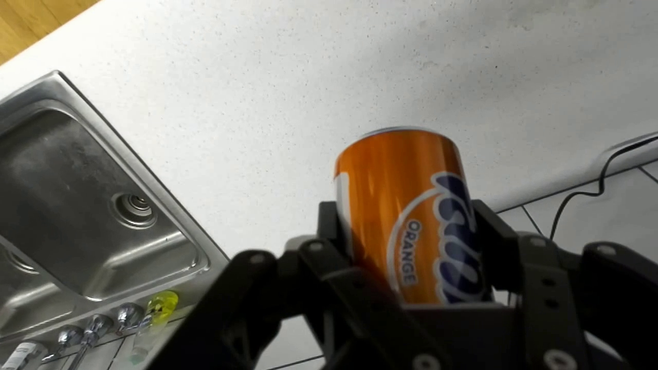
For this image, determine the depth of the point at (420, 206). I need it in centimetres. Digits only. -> 13.5
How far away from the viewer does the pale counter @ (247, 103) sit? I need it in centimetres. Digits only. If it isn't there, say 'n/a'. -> 61.9
